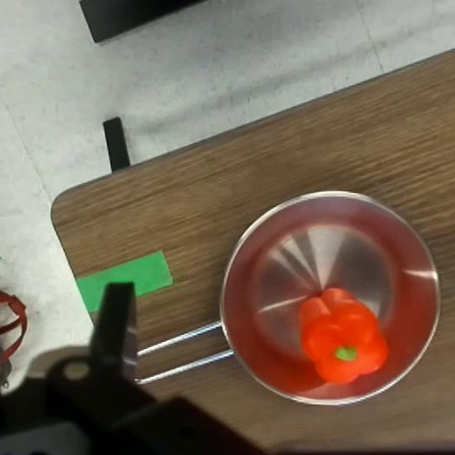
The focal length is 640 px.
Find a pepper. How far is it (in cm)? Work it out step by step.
Location: (343, 334)
Opposite edges: (320, 293), (358, 377)
Size in the image = sqrt((358 - 320)^2 + (377 - 293)^2) = 92 px
Real size ≈ 6.0 cm
Depth = focal length * real size / size in the image = 640 * 6.0 / 92 = 41.7 cm
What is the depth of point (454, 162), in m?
0.432
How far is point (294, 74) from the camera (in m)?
1.107
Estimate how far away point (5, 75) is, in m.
1.102
